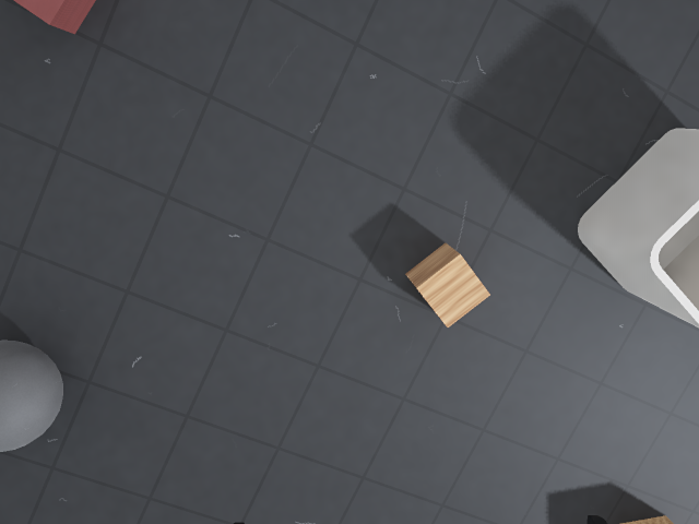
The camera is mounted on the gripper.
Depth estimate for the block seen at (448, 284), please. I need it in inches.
13.5 inches.
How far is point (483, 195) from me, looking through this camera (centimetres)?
36.5 centimetres.
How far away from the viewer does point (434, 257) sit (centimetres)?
36.2 centimetres.
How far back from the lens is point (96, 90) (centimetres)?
32.7 centimetres.
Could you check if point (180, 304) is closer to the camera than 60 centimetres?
Yes.
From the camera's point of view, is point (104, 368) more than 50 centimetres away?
No.
